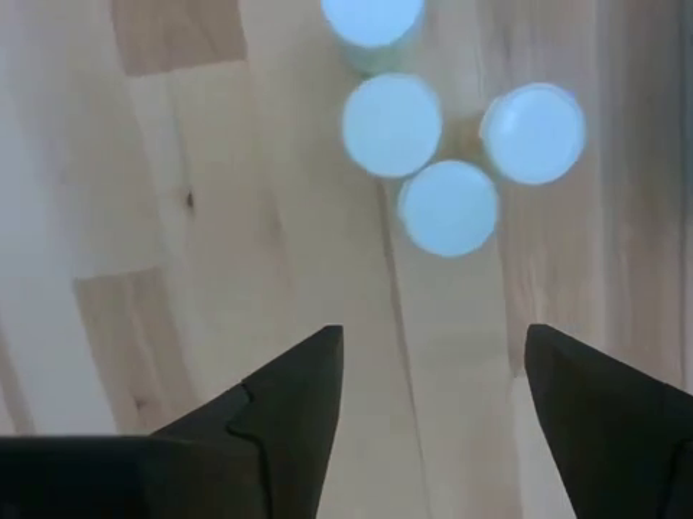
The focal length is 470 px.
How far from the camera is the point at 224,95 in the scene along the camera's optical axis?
184 millimetres

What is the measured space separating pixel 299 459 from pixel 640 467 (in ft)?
0.165

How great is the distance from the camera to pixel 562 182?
18.1 centimetres

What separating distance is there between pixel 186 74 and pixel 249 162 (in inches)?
1.53

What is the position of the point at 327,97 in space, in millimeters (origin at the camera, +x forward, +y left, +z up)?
(181, 7, 62)

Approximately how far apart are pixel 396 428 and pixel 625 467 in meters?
0.152

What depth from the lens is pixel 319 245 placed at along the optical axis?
194 millimetres

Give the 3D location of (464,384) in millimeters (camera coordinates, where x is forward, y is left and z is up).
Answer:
(203, -52, -55)

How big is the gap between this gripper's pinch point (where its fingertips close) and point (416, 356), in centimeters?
9.7

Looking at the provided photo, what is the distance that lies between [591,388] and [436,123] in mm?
77

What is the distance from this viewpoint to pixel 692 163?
0.176 m

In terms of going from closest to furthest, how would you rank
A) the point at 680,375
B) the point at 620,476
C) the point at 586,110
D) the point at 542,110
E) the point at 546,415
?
the point at 620,476 → the point at 546,415 → the point at 542,110 → the point at 586,110 → the point at 680,375

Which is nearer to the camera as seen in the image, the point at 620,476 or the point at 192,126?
the point at 620,476

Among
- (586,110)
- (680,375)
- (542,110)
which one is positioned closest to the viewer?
(542,110)

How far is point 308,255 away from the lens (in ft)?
0.641

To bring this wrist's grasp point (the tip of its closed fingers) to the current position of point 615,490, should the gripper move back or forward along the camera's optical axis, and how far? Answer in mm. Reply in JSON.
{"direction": "back", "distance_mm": 39}

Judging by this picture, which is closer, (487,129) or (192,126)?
(487,129)

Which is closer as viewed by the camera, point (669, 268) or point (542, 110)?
point (542, 110)

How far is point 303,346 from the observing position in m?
0.093

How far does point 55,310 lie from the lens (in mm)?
207

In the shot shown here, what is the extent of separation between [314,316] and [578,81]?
14.1 cm

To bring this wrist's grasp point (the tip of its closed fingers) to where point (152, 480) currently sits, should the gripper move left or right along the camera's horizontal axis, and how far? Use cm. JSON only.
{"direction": "left", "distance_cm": 3.7}

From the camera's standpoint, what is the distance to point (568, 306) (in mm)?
192

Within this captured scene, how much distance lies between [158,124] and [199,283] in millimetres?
64

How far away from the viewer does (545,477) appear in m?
0.209

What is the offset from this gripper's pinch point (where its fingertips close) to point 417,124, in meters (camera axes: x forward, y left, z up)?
(0.015, 0.003, 0.055)

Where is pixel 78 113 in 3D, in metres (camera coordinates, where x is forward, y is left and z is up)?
(0.189, 0.101, 0.056)
